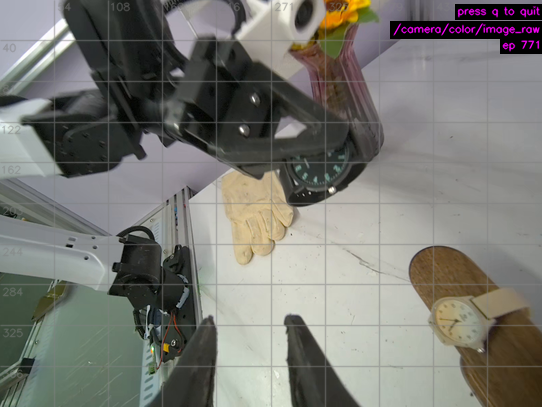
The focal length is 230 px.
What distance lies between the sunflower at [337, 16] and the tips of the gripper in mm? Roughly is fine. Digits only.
287

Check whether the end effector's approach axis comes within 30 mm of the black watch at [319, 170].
No.

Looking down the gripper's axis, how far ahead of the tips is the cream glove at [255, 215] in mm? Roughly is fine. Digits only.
333

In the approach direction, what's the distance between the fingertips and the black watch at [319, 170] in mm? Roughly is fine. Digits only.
81

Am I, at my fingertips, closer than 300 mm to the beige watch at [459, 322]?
Yes.

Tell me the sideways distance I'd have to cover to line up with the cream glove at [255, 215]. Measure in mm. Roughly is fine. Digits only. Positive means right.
10

